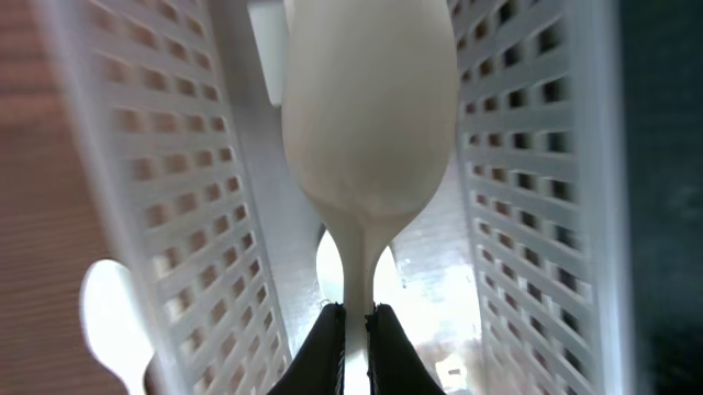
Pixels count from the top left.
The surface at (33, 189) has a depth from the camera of 173 mm.
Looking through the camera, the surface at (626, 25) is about 160 mm away.
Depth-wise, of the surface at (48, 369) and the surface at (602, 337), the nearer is the surface at (602, 337).
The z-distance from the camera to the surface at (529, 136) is 110 mm.
